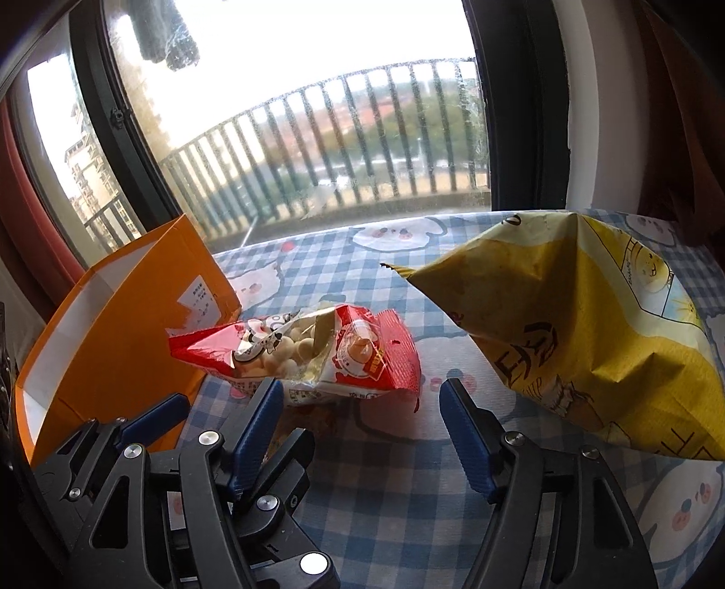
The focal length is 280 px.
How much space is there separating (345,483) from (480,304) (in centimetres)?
11.7

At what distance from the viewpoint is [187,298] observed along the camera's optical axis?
190 millimetres

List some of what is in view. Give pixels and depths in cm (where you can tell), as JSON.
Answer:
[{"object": "open orange cardboard box", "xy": [113, 340]}, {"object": "blue checked tablecloth", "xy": [385, 476], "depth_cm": 13.0}, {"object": "crumpled yellow chip bag", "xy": [589, 340], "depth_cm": 6.3}, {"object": "red snack bag", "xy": [316, 358], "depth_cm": 14.1}]

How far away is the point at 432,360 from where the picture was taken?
0.567 ft

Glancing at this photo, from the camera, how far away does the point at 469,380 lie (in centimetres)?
15.6

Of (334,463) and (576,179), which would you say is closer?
(334,463)

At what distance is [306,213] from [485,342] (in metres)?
0.511

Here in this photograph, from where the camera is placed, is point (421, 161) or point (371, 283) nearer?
point (371, 283)

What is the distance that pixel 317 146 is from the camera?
440mm

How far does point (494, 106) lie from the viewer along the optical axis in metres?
0.296

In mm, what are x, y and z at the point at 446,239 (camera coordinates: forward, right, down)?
(257, 83, -69)

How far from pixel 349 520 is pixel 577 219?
16.7cm

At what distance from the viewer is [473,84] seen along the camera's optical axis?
0.305 metres

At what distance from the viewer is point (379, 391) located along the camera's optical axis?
0.119 metres

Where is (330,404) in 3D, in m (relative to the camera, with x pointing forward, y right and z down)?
(0.169, -0.019, 0.059)

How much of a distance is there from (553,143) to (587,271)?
37.2 cm

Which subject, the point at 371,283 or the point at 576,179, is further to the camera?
the point at 576,179

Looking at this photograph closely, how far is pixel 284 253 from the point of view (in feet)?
1.041
